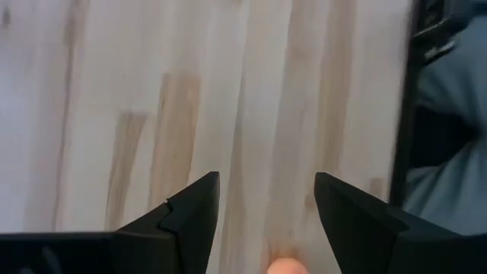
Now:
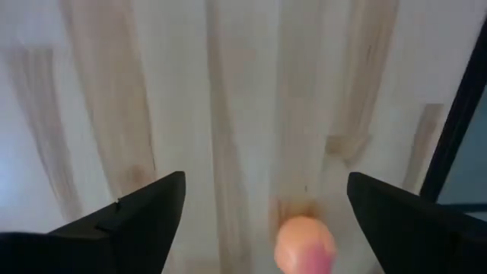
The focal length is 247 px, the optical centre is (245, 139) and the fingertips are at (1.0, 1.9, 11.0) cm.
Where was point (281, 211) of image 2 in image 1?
[271, 252]
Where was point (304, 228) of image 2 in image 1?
[288, 263]
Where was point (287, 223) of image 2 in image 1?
[275, 262]
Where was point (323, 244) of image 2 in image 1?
out of view
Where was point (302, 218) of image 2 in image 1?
[286, 258]
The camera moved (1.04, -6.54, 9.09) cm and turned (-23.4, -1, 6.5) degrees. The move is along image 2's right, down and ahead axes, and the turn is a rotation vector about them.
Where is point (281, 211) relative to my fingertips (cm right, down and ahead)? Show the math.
Same point in image 1: (271, 252)
Lens distortion: small
With the camera's turn undone = (271, 252) rotated by (23.4, 1, -6.5) degrees = (279, 141)
Shift in y = 141 - 211 = -70 px
Pixels from centre = 141 - 139 = 2 px
Depth = (focal length × move down - pixels from centre × move ahead) / shift = (247 × (-6.54) - 2 × 9.09) / (-70) = (-1615.38 - 18.18) / (-70) = -1633.56 / (-70) = 23.3 cm
Right of the camera = (x - centre x) × depth / focal length = (281 - 245) × 23.3 / 247 = 3.4 cm
Down from the camera = (y - centre y) × depth / focal length = (211 - 139) × 23.3 / 247 = 6.8 cm
Offset = (right, down, depth) - fingertips = (3.4, 6.8, 23.3) - (1.0, 1.9, 11.0) = (2.4, 4.9, 12.3) cm
Would closing now pinch that exact spot? no
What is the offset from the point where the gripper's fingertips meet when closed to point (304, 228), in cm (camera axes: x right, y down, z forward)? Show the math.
Same point in image 1: (288, 263)
Lens distortion: small
With the camera's turn undone = (288, 263) rotated by (23.4, 1, -6.5) degrees = (295, 148)
Shift in y = 148 - 228 = -80 px
Pixels from centre = 148 - 139 = 9 px
Depth = (focal length × move down - pixels from centre × move ahead) / shift = (247 × (-6.54) - 9 × 9.09) / (-80) = (-1615.38 - 81.81) / (-80) = -1697.19 / (-80) = 21.2 cm
Right of the camera = (x - centre x) × depth / focal length = (304 - 245) × 21.2 / 247 = 5.1 cm
Down from the camera = (y - centre y) × depth / focal length = (228 - 139) × 21.2 / 247 = 7.6 cm
Offset = (right, down, depth) - fingertips = (5.1, 7.6, 21.2) - (1.0, 1.9, 11.0) = (4.1, 5.7, 10.2) cm
Would closing now pinch that exact spot? no
